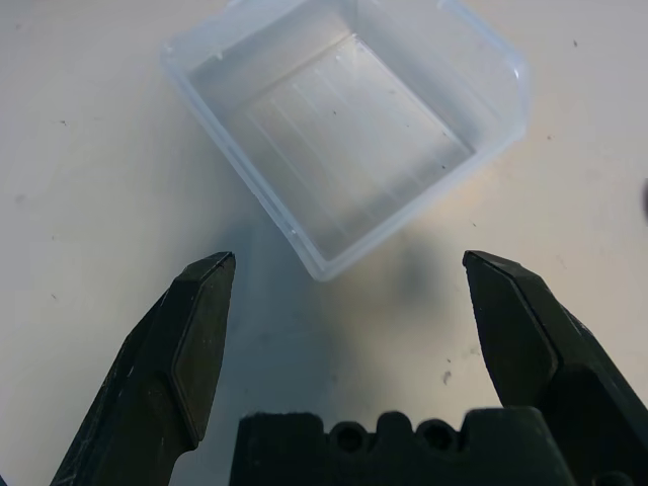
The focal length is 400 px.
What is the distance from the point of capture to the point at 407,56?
178mm

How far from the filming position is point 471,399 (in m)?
0.132

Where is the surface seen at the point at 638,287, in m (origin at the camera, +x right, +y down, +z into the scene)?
(0.113, 0.016, 0.140)

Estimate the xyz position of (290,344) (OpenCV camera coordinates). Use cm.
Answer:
(-1.0, 3.7, 14.4)

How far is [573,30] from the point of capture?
0.175m

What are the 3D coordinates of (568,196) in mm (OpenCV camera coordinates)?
(96, -18, 151)

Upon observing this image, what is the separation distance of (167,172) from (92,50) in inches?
3.37

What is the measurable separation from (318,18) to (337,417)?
0.175m

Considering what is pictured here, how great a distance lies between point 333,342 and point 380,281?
2.8cm

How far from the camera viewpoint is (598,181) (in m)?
0.152

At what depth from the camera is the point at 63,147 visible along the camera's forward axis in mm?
179

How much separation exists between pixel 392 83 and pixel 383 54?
16 mm

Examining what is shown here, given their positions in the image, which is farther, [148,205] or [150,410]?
[148,205]

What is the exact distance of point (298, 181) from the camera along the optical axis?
0.532 feet

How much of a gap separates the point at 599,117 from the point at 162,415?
187 mm

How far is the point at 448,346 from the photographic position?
13.7cm

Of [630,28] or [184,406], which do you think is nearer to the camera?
[184,406]

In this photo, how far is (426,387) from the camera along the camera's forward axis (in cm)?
13.4

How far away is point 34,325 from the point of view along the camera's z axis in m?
0.153

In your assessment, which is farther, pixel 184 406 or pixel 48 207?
pixel 48 207

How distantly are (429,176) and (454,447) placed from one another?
0.119 m
